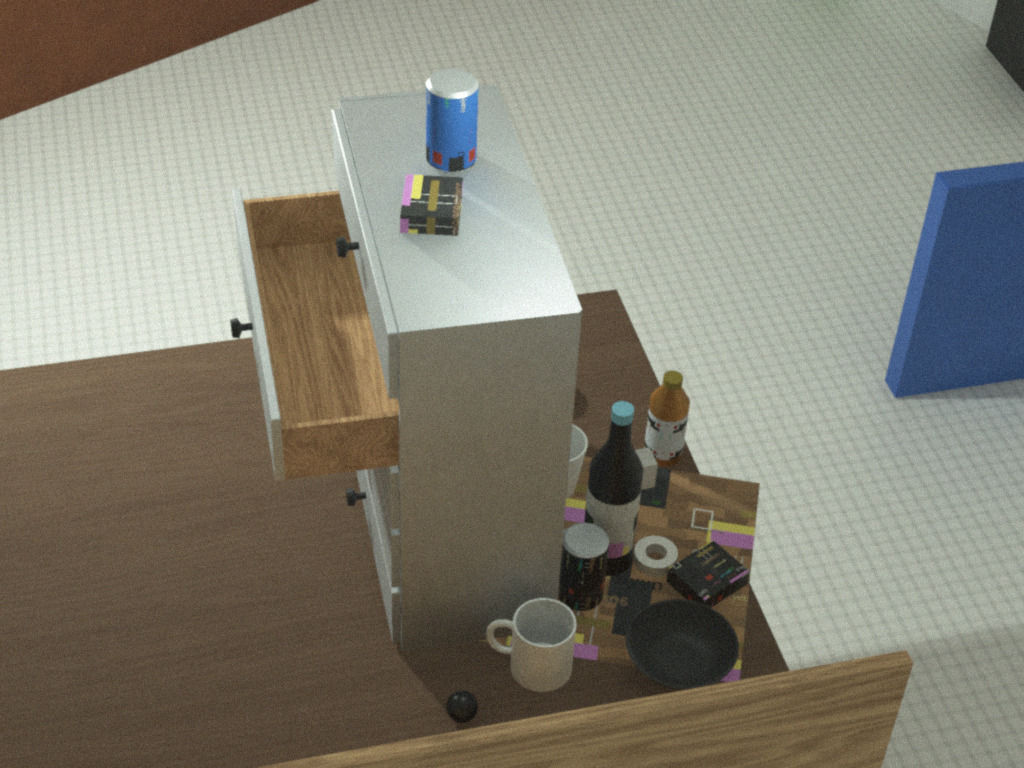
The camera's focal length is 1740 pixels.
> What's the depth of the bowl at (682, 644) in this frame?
~2.45 metres.
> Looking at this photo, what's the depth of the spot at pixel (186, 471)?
~2.67 metres.
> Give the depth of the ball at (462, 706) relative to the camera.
~2.32 metres.
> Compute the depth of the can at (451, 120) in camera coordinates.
~2.21 metres.
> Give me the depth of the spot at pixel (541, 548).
~2.34 metres.
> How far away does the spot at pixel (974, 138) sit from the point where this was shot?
~4.52 metres.
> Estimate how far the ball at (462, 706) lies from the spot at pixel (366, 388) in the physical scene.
~0.44 metres.
